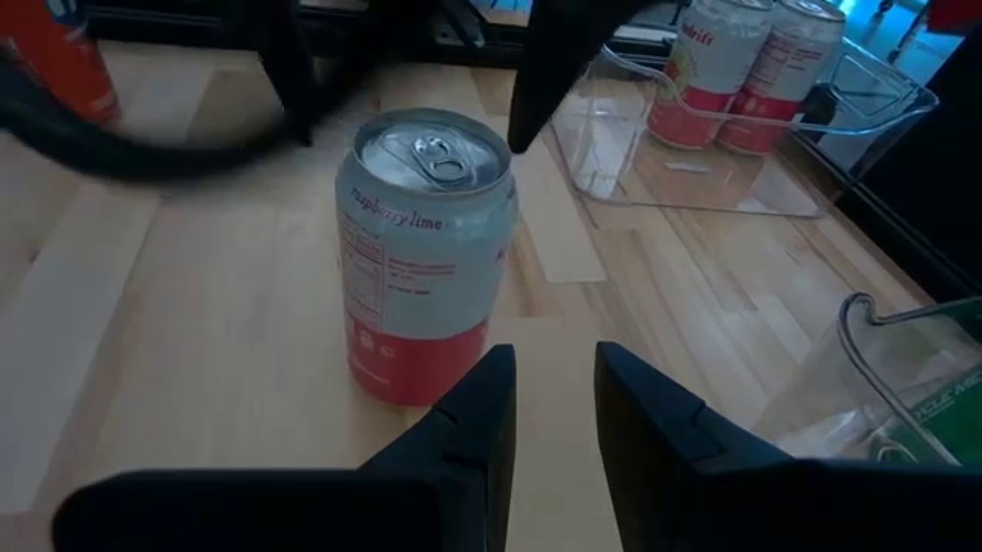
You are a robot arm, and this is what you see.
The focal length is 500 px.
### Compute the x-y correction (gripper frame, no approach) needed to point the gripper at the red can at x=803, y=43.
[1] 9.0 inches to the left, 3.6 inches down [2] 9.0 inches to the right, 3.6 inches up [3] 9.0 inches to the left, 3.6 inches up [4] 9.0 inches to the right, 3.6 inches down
[2]

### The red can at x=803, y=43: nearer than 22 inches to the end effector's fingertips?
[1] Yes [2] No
[1]

